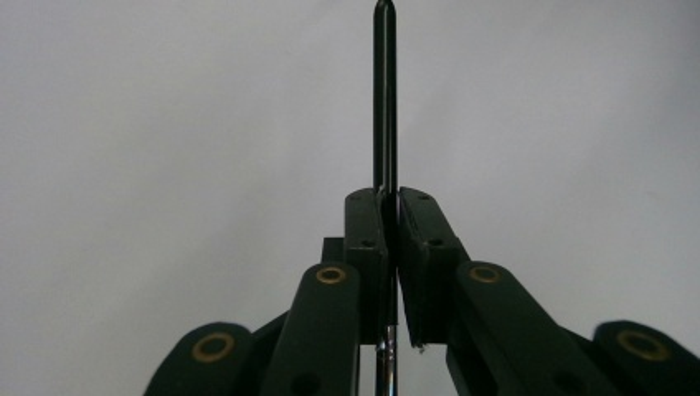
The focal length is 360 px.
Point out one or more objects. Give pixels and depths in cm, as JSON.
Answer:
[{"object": "stick", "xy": [383, 99], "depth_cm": 9.4}]

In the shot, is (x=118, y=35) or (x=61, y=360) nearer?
(x=61, y=360)

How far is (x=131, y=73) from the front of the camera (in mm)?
205

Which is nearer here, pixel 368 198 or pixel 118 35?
pixel 368 198

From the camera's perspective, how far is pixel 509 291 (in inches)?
2.52

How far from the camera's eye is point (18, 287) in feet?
0.544

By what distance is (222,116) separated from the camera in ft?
0.646

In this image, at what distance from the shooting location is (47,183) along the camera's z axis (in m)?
0.183

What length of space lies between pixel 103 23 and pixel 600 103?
29.8cm

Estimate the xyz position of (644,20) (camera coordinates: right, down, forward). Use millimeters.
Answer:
(184, -111, 222)

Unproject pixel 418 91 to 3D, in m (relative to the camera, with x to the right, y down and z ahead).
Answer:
(0.039, -0.060, 0.203)

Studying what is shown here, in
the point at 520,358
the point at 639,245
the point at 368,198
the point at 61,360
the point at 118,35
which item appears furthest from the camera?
the point at 118,35

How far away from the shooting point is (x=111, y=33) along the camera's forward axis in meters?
0.214

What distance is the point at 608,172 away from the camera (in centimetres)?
18.9

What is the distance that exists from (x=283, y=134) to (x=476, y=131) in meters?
0.105

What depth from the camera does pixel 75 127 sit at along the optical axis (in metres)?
0.193

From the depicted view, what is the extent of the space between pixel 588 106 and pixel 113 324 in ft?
0.885

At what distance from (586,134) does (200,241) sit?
8.36 inches
